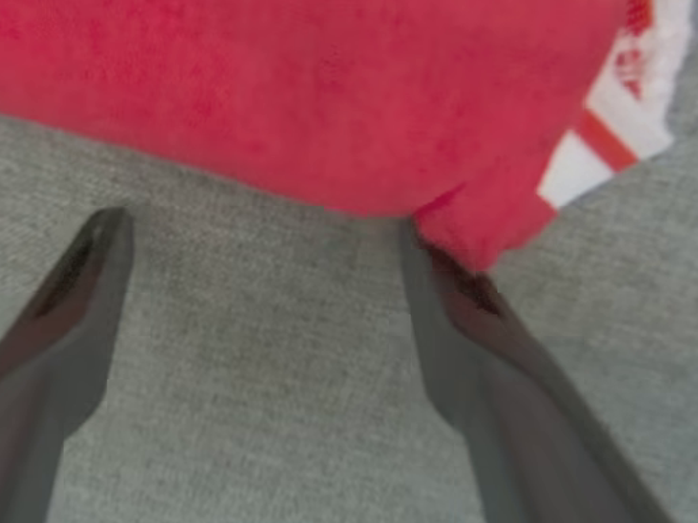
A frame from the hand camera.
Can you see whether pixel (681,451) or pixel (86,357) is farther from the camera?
pixel (681,451)

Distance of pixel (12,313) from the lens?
approximately 4.3 in

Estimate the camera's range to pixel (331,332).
approximately 4.4 in

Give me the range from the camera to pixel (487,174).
approximately 3.3 in

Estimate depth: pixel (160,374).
approximately 4.5 in

